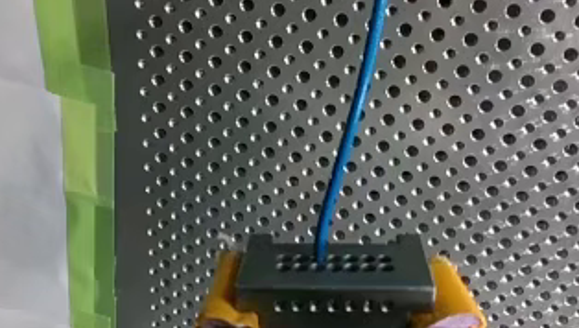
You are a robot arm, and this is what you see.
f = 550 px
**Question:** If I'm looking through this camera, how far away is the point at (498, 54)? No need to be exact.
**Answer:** The depth is 34 cm.

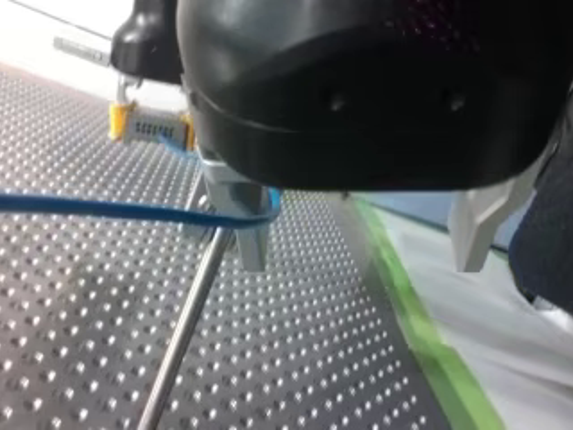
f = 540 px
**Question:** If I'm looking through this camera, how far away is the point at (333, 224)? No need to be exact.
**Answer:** The depth is 67 cm.

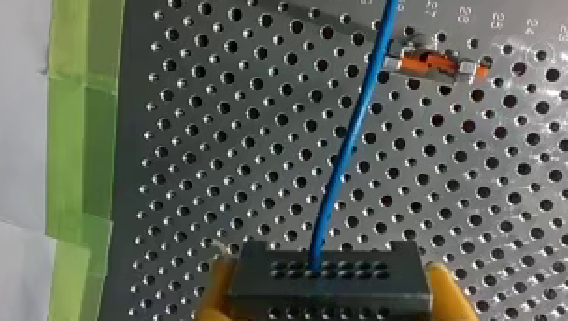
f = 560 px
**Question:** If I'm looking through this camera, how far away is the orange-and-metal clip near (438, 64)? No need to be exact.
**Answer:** The depth is 20 cm.

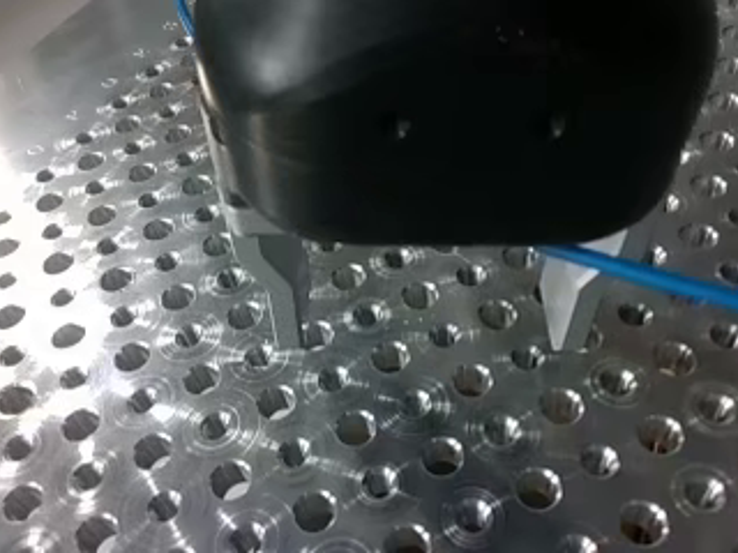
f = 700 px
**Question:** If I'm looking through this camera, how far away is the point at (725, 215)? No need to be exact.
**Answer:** The depth is 18 cm.

